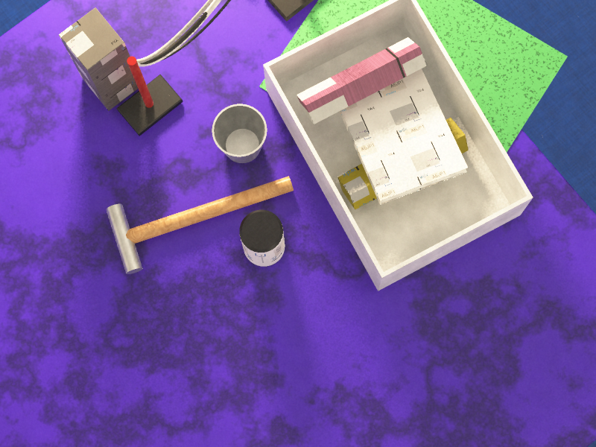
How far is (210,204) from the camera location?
201.7 centimetres

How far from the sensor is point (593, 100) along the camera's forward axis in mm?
2893

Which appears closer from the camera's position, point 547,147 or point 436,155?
point 436,155

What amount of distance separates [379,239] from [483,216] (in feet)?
0.562

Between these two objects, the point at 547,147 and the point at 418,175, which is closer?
the point at 418,175

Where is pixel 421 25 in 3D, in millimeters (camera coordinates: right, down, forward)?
(195, -312, 2004)

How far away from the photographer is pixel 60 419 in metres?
1.970

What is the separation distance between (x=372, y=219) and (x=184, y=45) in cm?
40.4

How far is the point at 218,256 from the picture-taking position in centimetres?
202.3

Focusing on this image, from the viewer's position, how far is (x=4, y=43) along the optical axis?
2.106 m

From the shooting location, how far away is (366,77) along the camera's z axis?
195.0 centimetres

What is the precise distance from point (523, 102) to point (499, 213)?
25.3cm

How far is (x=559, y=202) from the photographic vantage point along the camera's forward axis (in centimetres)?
203.5

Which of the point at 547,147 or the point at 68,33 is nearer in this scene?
the point at 68,33

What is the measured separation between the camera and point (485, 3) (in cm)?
294.8

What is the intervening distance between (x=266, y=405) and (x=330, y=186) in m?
0.356

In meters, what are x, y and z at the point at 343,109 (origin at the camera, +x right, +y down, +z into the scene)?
(0.072, -0.179, 1.987)
